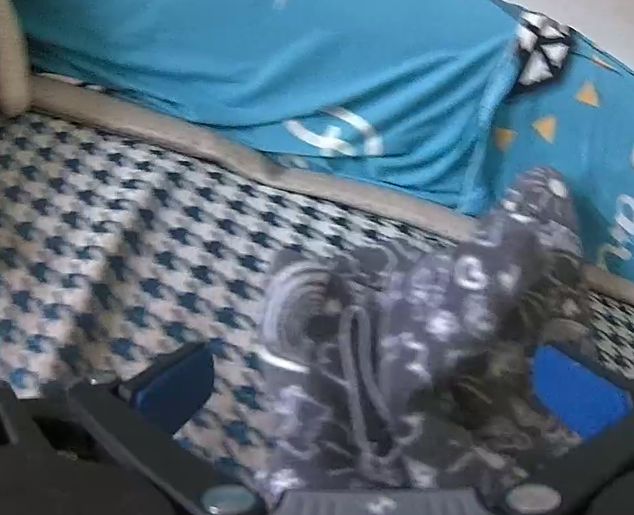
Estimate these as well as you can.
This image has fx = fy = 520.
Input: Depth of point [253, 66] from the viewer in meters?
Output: 0.361m
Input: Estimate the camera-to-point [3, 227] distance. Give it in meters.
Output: 0.276m
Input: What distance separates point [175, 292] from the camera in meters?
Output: 0.289m
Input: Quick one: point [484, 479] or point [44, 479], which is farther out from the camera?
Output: Point [484, 479]
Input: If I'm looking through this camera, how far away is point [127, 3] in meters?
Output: 0.342m
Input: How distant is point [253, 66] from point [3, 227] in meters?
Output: 0.210m
